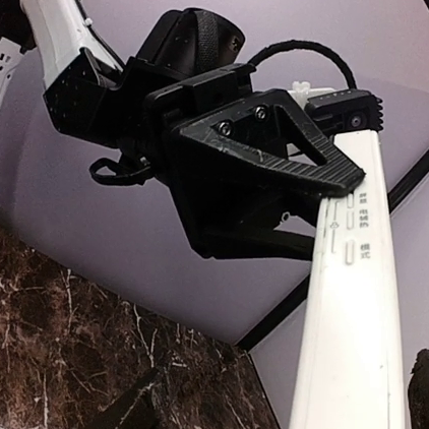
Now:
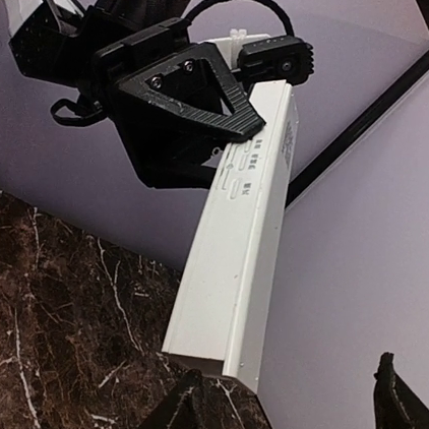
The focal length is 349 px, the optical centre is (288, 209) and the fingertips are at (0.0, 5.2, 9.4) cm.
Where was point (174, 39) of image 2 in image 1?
[237, 85]
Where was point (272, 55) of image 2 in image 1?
[341, 108]
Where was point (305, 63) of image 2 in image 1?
[374, 118]
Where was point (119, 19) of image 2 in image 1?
[165, 70]
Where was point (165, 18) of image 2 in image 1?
[219, 66]
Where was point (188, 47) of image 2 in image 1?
[254, 95]
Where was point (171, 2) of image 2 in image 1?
[222, 50]
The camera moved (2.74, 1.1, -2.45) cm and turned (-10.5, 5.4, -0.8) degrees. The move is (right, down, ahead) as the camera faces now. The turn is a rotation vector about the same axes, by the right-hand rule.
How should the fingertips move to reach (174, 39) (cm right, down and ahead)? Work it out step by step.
Match in image 1: (237, 85)
Lens distortion: too large to triangulate
Estimated depth ≈ 18.3 cm
Right of the camera ≈ -6.8 cm
Down from the camera ≈ -10.1 cm
From the fingertips = (right, down, depth) - fingertips = (-6.8, -10.1, 18.3) - (0.0, 5.2, 9.4) = (-6.8, -15.3, 8.9) cm
If I closed now, would that point be between the fingertips? no
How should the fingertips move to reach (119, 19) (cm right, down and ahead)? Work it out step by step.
Match in image 1: (165, 70)
Lens distortion: too large to triangulate
Estimated depth ≈ 21.8 cm
Right of the camera ≈ -12.9 cm
Down from the camera ≈ -14.5 cm
From the fingertips = (right, down, depth) - fingertips = (-12.9, -14.5, 21.8) - (0.0, 5.2, 9.4) = (-12.9, -19.7, 12.4) cm
If I closed now, would that point be between the fingertips? no
